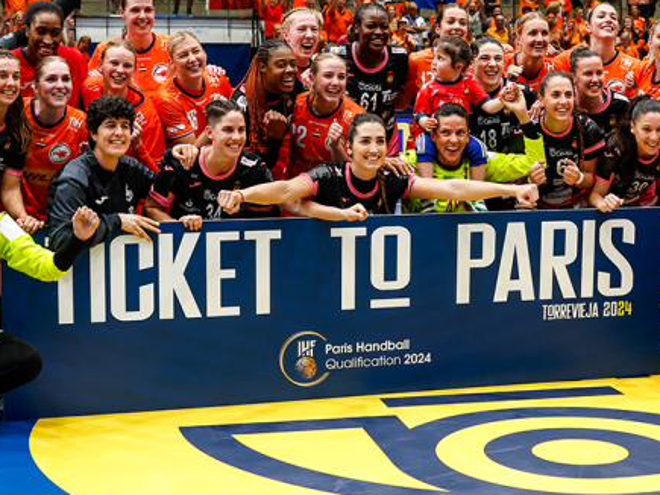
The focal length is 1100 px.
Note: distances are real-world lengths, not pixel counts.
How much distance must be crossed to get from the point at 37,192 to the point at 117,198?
0.83 metres

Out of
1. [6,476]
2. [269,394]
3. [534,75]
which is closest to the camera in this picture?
[6,476]

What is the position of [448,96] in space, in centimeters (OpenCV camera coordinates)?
(82, -105, 759)

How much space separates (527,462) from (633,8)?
16.3 meters

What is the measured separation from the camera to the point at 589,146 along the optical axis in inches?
280

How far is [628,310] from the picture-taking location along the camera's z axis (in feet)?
23.1

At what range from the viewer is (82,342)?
6.22 meters

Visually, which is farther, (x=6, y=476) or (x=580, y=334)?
(x=580, y=334)

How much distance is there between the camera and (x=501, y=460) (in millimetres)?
5581

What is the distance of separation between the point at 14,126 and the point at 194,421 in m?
2.07

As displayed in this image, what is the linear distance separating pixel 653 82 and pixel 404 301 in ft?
8.71

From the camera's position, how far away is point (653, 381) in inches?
277

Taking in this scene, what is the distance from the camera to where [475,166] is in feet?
23.2

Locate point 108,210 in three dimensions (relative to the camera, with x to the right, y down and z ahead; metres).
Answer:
(-1.28, -0.22, 6.37)

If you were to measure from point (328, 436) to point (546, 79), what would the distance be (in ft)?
8.78

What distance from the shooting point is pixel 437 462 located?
5558mm

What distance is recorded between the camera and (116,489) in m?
5.22

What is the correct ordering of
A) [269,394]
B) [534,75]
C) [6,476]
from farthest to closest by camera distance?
[534,75]
[269,394]
[6,476]

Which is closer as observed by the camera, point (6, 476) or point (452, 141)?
point (6, 476)

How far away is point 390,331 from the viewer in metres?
6.65

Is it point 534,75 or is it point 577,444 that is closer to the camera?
point 577,444

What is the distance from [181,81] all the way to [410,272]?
2.12 metres

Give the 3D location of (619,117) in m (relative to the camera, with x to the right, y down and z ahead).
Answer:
(1.92, -0.86, 7.25)
